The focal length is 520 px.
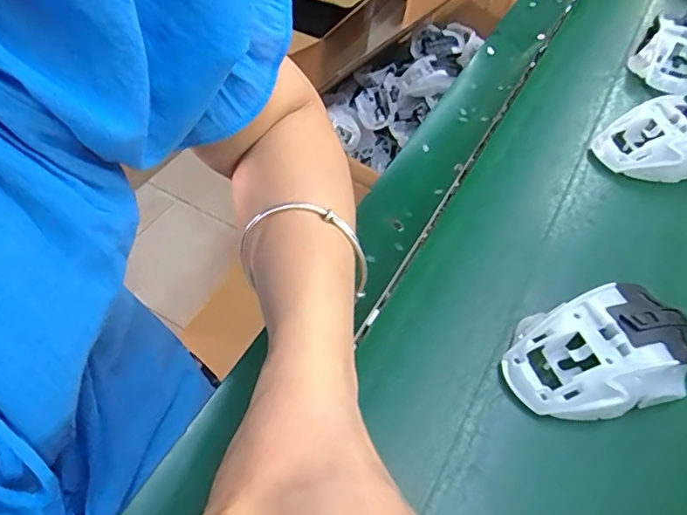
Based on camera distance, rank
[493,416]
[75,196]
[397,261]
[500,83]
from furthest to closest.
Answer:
[500,83], [397,261], [493,416], [75,196]

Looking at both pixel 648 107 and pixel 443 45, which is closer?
pixel 648 107

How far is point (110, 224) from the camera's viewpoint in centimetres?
21.4

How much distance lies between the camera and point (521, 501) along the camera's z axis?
0.278 meters

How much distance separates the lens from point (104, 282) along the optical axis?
0.735 ft

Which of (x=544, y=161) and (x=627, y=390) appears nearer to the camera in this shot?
(x=627, y=390)

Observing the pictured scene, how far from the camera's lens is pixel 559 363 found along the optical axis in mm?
301

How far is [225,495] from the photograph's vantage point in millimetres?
153

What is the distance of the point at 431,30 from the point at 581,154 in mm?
652

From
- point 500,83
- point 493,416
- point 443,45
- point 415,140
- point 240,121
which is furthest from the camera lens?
point 443,45

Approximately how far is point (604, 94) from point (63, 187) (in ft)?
1.561

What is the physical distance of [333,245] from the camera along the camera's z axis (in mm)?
252

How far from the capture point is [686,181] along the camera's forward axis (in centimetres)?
42.4

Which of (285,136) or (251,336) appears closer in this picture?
(285,136)

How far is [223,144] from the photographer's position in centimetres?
30.7

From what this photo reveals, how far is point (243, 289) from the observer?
99.3cm

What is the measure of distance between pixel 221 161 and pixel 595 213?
0.274 metres

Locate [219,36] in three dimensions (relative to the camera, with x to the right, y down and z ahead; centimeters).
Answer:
(-5.1, -9.1, 21.2)

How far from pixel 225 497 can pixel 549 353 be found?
21.4cm

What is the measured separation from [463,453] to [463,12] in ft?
3.063

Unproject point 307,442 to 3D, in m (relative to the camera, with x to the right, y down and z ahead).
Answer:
(-0.011, 0.057, 0.161)

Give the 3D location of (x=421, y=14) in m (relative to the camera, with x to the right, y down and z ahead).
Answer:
(0.150, -0.476, 1.040)

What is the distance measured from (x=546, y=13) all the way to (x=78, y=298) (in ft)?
1.824
